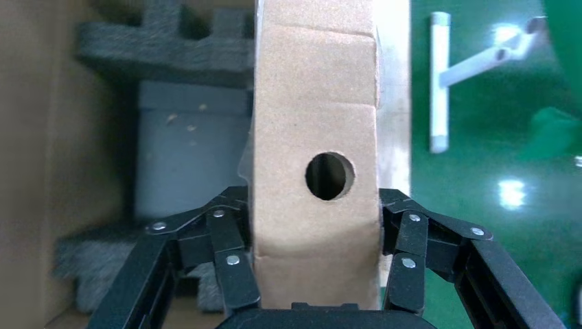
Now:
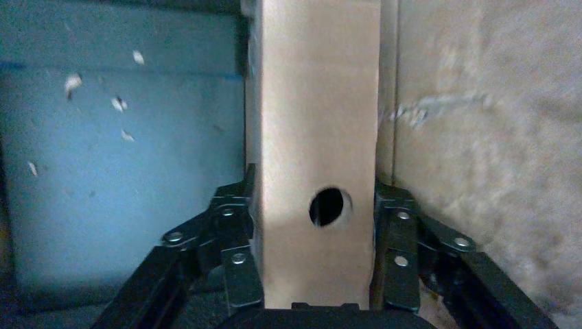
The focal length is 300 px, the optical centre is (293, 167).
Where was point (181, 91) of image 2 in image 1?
[221, 123]
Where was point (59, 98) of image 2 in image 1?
[166, 124]
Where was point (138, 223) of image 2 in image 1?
[193, 188]
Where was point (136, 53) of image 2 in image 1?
[203, 104]
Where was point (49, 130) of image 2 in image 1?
[159, 138]
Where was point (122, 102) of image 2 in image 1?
[194, 126]
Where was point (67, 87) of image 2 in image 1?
[170, 119]
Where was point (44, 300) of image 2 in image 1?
[145, 223]
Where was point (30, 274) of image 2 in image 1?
[141, 208]
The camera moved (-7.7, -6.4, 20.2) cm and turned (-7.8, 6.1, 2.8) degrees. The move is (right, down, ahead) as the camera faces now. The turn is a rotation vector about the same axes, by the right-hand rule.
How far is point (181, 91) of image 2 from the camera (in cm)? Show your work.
Match in image 1: (221, 123)
Lens distortion: small
Corrected for the turn = (221, 123) rotated by (7.8, -6.1, -2.8) degrees = (180, 83)
Disparity in y = 83 - 91 = -8 px, too small to triangulate
Depth ≈ 22.0 cm
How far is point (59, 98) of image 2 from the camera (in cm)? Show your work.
Match in image 1: (166, 124)
Lens distortion: small
Corrected for the turn = (166, 124) rotated by (7.8, -6.1, -2.8) degrees = (119, 85)
Disparity in x = 119 - 59 = 60 px
Pixels from centre = 119 - 293 = -174 px
Depth = (focal length × move right - pixels from centre × move ahead) / disparity = (300 × (-7.7) - (-174) × 20.2) / 60 = (-2310 - (-3514.8)) / 60 = 1204.8 / 60 = 20.1 cm
